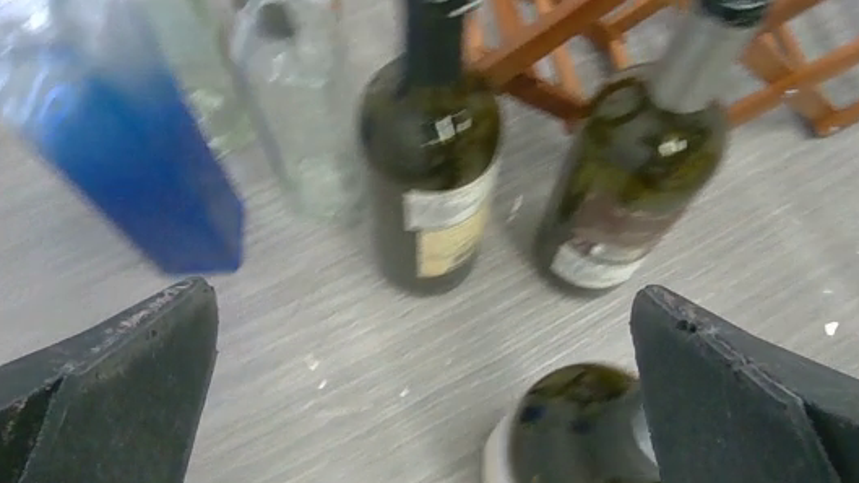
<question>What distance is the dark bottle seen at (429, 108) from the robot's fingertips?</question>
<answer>17.8 centimeters</answer>
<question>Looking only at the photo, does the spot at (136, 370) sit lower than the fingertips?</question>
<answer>yes</answer>
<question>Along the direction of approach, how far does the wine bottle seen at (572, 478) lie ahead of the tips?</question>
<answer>1.0 centimeters</answer>
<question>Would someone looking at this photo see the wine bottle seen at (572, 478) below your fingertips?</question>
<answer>yes</answer>
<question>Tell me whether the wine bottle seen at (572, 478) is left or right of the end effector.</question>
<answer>right</answer>
